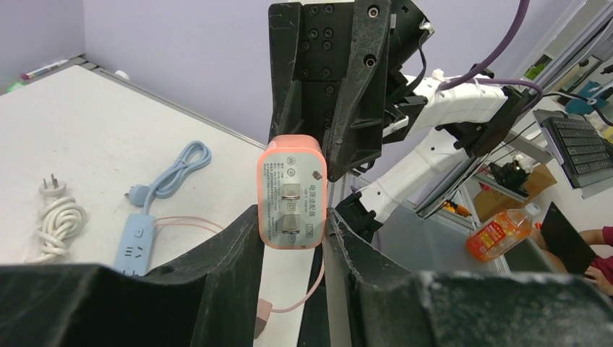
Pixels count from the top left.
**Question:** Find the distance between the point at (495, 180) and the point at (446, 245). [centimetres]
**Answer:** Roughly 68.8 cm.

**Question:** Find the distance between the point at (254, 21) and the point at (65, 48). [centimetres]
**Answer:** Roughly 48.3 cm.

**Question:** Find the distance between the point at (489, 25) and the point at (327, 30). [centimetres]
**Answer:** Roughly 58.1 cm.

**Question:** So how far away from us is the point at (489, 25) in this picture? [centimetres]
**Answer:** 61.9 cm, roughly.

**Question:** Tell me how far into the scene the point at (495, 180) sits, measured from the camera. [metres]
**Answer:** The camera is 1.354 m from the point at (495, 180).

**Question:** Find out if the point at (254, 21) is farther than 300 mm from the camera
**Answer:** Yep

